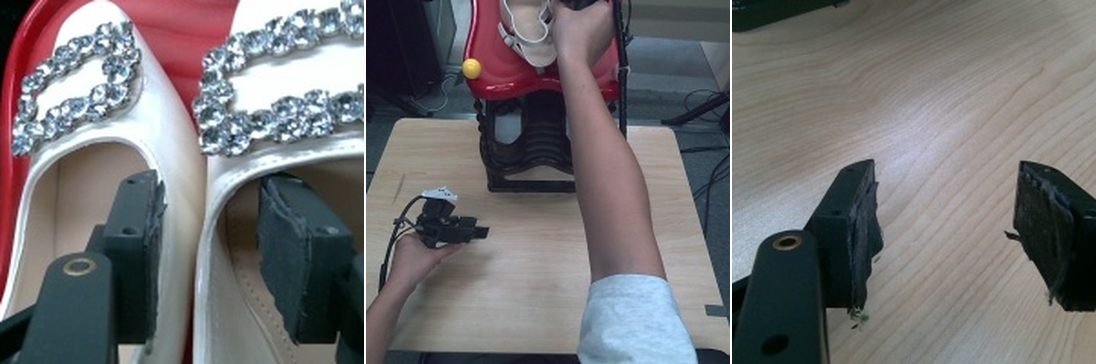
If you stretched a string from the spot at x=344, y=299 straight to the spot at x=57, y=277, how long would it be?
Roughly 5 centimetres.
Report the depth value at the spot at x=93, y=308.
Roughly 6 centimetres.
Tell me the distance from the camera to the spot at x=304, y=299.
Roughly 8 centimetres.
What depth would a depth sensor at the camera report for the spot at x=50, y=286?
Roughly 7 centimetres.
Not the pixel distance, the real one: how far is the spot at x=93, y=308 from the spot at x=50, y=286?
Roughly 1 centimetre.
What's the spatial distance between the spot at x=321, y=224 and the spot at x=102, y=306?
Roughly 4 centimetres.
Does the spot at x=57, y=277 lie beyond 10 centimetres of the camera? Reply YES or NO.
NO.
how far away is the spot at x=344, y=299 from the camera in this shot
Roughly 7 centimetres.
